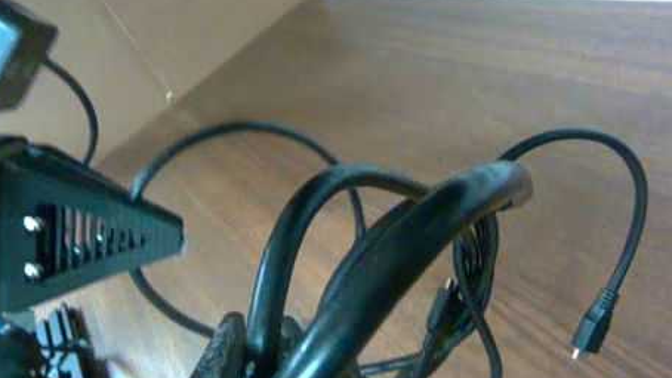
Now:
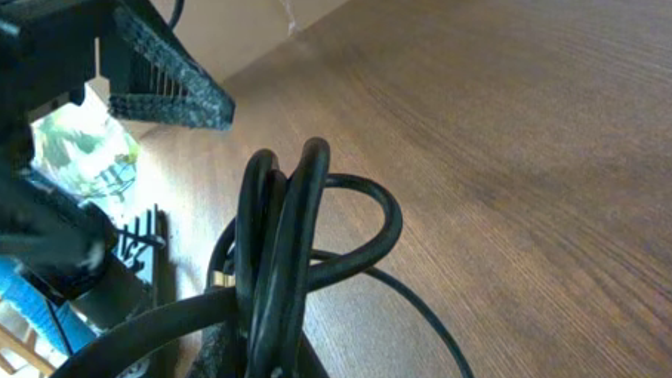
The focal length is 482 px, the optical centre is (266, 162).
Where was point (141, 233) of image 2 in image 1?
[56, 340]
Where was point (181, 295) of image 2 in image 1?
out of view
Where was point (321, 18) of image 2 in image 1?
[196, 86]
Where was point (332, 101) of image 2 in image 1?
[228, 170]
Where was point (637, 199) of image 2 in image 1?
[504, 234]
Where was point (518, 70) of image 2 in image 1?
[389, 129]
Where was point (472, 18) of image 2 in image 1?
[338, 82]
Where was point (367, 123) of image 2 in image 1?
[269, 190]
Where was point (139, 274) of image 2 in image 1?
out of view
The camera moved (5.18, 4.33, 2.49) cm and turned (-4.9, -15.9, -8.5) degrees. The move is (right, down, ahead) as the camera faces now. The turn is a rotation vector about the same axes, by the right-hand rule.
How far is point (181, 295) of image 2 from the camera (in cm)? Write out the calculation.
In image 1: out of view, so can't triangulate
Depth by eye ≈ 52.1 cm
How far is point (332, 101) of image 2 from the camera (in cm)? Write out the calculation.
In image 1: (228, 170)
Lens distortion: small
With the camera's turn undone = (228, 170) rotated by (4.9, 15.9, 8.5) degrees = (365, 133)
Shift in x = 365 − 332 = 33 px
Pixels from centre = 365 − 266 = 99 px
Depth = (focal length × move right − pixels from centre × move ahead) ÷ shift = (482 × 5.18 − 99 × 2.49) ÷ 33 = (2496.76 − 246.51) ÷ 33 = 2250.25 ÷ 33 = 68.2 cm
